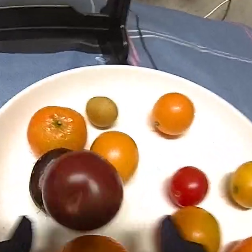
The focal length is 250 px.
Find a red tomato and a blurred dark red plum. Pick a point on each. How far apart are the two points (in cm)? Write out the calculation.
Red tomato: pixel (189, 186), depth ~ 16.0 cm
Blurred dark red plum: pixel (82, 190), depth ~ 11.1 cm
Offset across the image ~ 6.9 cm
Depth offset = 16.0 - 11.1 = 4.9 cm
Straight-line distance = sqrt(offset across the image**2 + depth offset**2) = sqrt(6.9**2 + 4.9**2) = 8.5 cm
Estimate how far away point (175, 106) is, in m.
0.196
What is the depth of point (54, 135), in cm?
16.2
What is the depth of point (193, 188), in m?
0.159
